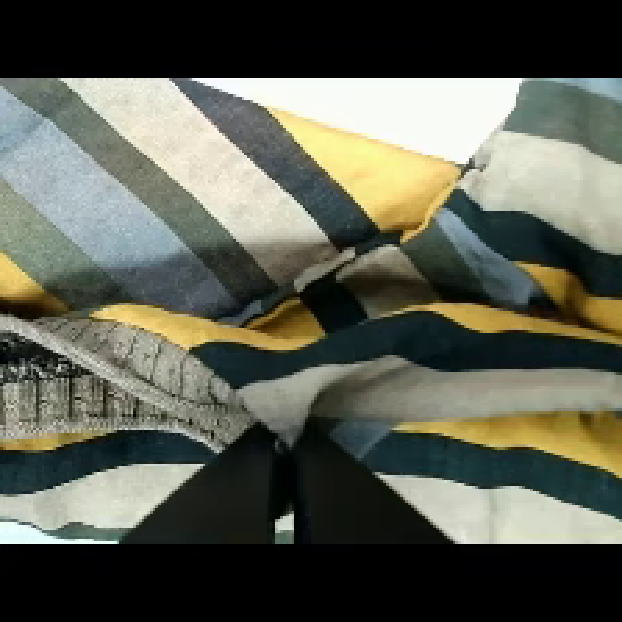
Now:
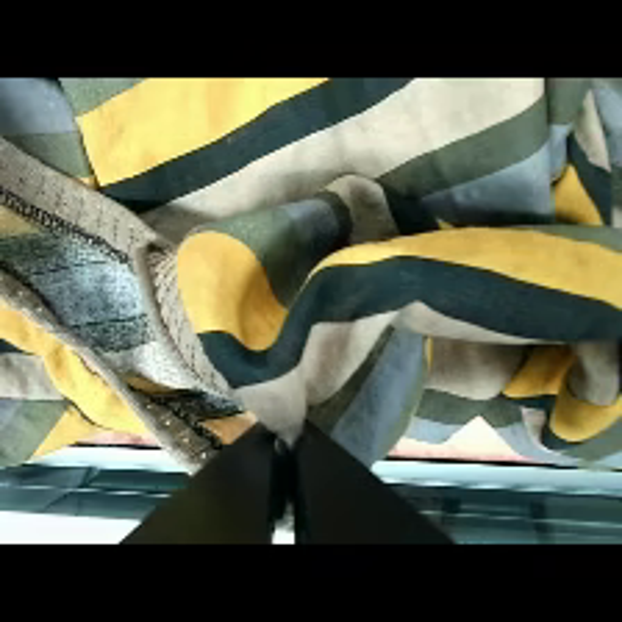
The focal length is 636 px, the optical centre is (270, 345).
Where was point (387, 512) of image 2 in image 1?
on the gripper
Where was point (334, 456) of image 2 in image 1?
on the gripper
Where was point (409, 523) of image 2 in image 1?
on the gripper
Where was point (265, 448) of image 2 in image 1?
on the gripper
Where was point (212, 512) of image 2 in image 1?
on the gripper
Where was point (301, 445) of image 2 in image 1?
on the gripper
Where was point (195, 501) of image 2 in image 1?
on the gripper
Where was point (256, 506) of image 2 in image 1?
on the gripper
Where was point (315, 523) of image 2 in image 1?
on the gripper
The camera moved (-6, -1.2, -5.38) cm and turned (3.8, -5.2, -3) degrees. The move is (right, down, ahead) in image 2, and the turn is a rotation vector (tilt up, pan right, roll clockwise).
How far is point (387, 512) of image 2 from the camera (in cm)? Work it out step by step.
Same point in image 1: it moves with the camera, so can't triangulate
Estimated depth ≈ 10.9 cm
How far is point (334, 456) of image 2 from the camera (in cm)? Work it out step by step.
Same point in image 1: it moves with the camera, so can't triangulate
Estimated depth ≈ 13.3 cm
